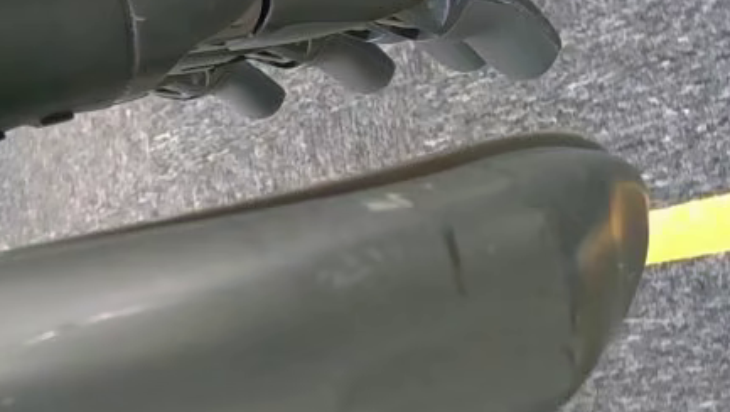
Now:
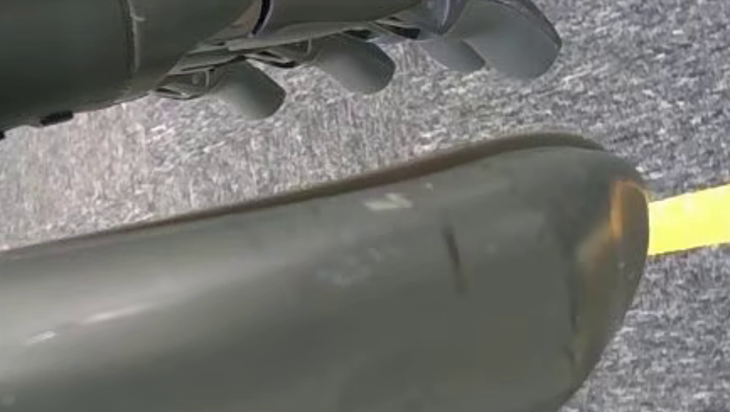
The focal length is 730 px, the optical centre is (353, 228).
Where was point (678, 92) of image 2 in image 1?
[683, 99]
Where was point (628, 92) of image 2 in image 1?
[632, 99]
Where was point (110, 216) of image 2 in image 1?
[113, 224]
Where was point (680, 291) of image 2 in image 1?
[686, 299]
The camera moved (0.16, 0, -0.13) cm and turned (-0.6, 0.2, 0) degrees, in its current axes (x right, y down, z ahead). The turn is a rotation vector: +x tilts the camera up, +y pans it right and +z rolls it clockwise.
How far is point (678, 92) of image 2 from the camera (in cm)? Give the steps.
Same point in image 1: (683, 99)
Lens distortion: small
Corrected for the turn = (683, 99) rotated by (0.6, -0.2, 0) degrees = (681, 91)
Shift in x = 681 - 678 = 3 px, too small to triangulate
Estimated depth ≈ 59.5 cm
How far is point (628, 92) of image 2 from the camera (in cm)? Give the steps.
Same point in image 1: (632, 99)
Lens distortion: small
Corrected for the turn = (632, 99) rotated by (0.6, -0.2, 0) degrees = (630, 91)
Shift in x = 630 - 628 = 2 px, too small to triangulate
Estimated depth ≈ 62.2 cm
